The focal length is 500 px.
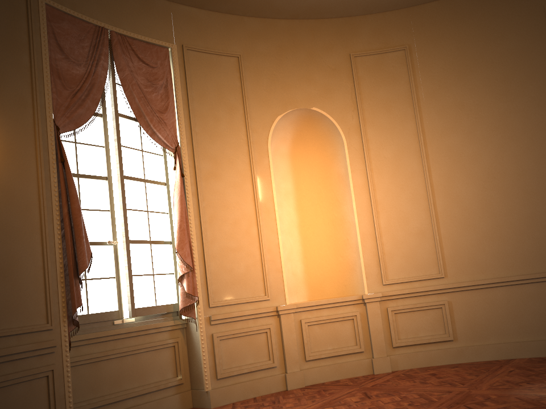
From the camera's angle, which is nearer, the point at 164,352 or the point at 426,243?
the point at 164,352

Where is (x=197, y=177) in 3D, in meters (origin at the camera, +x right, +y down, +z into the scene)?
(-0.78, -0.28, 5.31)

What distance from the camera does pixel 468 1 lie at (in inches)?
234

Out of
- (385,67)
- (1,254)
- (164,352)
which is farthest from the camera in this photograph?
(385,67)

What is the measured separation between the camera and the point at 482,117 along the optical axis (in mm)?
5730

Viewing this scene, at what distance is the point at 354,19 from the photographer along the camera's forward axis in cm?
626

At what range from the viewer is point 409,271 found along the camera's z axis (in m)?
5.70

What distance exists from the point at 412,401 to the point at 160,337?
2.45 metres

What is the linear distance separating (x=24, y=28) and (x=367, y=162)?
3.65 metres

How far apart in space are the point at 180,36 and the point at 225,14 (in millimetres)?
682

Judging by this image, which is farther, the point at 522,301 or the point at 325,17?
the point at 325,17

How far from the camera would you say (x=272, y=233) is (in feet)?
18.4

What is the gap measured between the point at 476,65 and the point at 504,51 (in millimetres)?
317

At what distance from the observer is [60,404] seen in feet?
12.5

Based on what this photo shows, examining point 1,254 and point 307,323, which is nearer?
point 1,254

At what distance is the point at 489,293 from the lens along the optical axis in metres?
5.47

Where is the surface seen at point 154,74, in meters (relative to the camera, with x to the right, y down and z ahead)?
(-1.19, -1.31, 5.26)

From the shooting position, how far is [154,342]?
15.9ft

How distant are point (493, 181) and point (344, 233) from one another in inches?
70.6

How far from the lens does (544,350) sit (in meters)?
5.15

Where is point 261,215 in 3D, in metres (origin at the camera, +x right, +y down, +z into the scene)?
(-0.12, 0.12, 5.60)

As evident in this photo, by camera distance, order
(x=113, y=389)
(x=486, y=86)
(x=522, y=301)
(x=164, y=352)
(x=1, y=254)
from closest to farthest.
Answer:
(x=1, y=254) < (x=113, y=389) < (x=164, y=352) < (x=522, y=301) < (x=486, y=86)

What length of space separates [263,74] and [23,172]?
2949 mm
